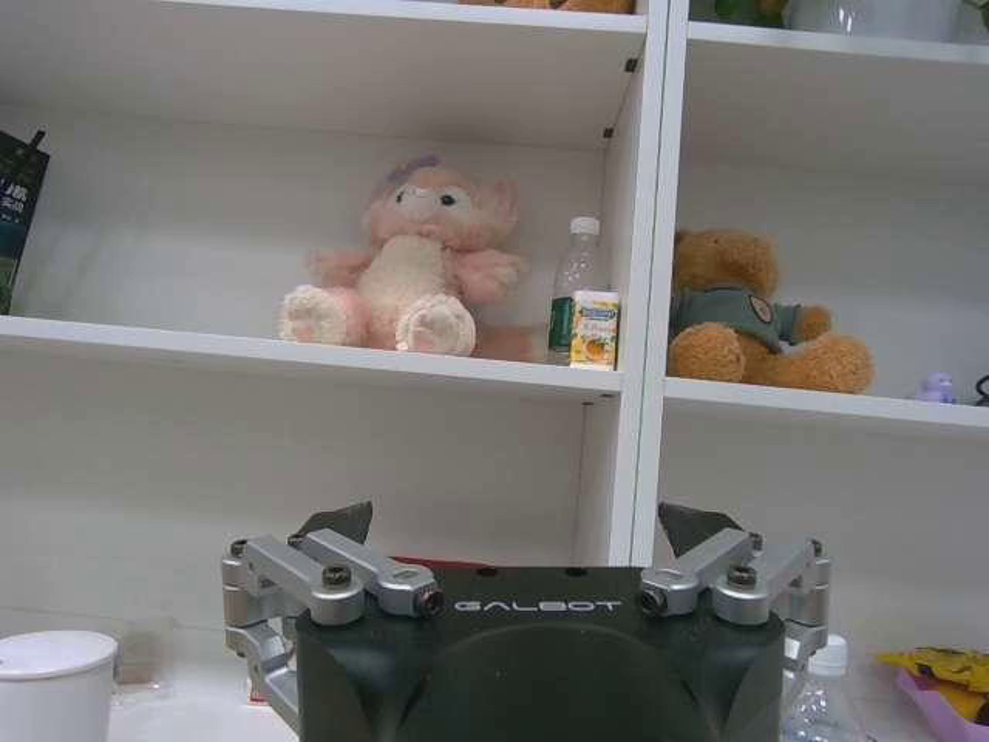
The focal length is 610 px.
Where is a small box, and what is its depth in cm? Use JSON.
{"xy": [595, 308], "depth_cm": 57.5}
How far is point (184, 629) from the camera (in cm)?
74.2
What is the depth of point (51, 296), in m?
0.798
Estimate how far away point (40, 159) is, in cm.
79.8
